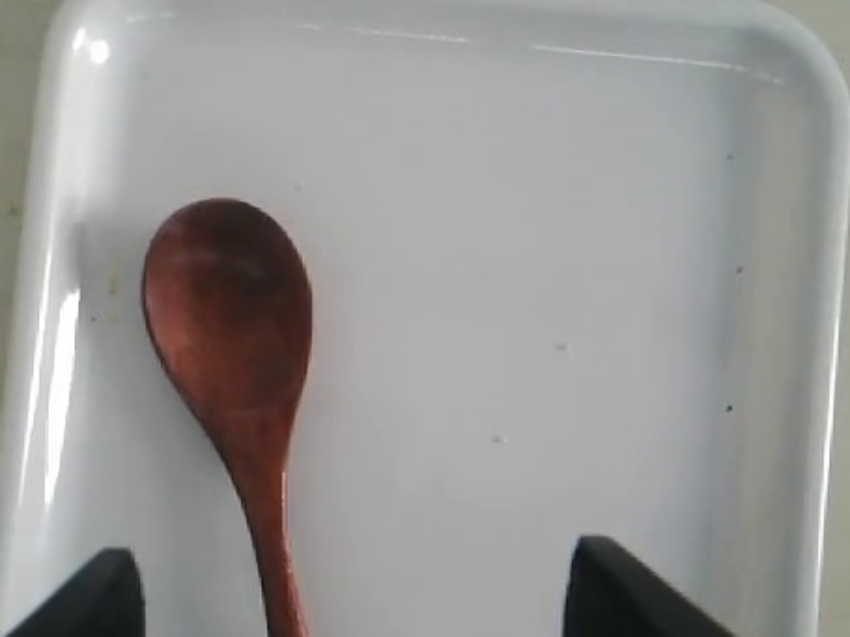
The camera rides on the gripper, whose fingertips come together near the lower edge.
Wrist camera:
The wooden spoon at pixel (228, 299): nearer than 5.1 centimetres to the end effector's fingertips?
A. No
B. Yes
A
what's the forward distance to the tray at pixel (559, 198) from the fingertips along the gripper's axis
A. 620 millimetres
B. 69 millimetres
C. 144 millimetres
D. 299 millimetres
C
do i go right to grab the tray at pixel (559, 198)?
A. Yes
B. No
A
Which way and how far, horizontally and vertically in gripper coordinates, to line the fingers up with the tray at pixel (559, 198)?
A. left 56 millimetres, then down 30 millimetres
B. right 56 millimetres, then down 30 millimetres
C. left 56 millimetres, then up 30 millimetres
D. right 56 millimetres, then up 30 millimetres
D
